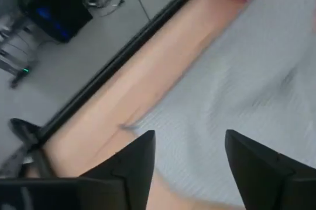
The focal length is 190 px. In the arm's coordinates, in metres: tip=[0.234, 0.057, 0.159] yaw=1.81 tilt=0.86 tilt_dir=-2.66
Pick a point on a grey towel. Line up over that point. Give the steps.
Grey towel: at (266, 87)
Where the gripper would land: (215, 176)
Offset right in the image ≈ 0.090 m
Offset up in the image ≈ 0.127 m
Image right, in the arm's axes = (cos(yaw), sin(yaw)) = (cos(1.81), sin(1.81)) = (-0.237, 0.972)
Image up, in the arm's axes = (-sin(yaw), cos(yaw)) = (-0.972, -0.237)
Move = offset right × image right + offset up × image up = 0.090 × (-0.237, 0.972) + 0.127 × (-0.972, -0.237) = (-0.145, 0.057) m
Target = tip + move = (0.234, 0.057) + (-0.145, 0.057) = (0.089, 0.114) m
Distance to move = √((-0.145)² + 0.057²) = 0.156 m
Already lined up (within 0.02 m)? 0.156 ≥ 0.02, so no
